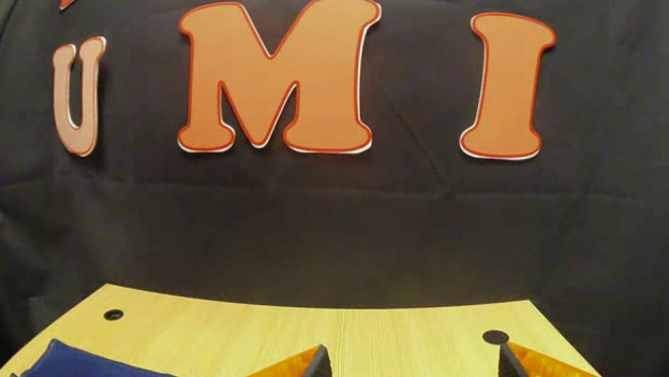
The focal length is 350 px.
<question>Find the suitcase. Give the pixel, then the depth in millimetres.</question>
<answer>I don't see any suitcase in this image.</answer>
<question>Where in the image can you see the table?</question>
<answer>x=318, y=337</answer>
